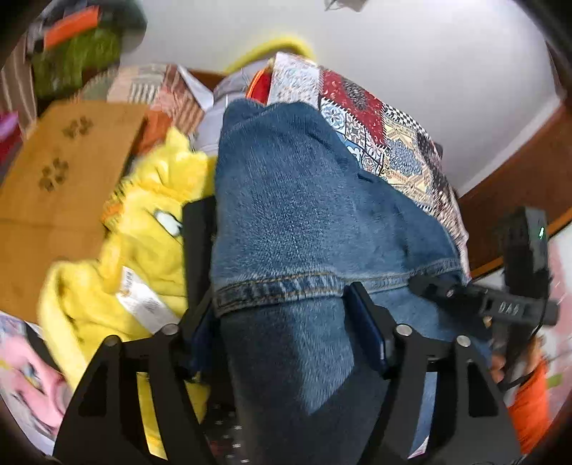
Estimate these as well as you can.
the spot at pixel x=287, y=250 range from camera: 0.10 metres
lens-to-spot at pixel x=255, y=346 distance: 0.08 metres
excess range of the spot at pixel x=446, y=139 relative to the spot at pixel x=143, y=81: 0.86 metres
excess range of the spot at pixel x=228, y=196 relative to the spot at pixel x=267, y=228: 0.02 metres
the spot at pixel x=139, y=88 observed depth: 0.44 metres
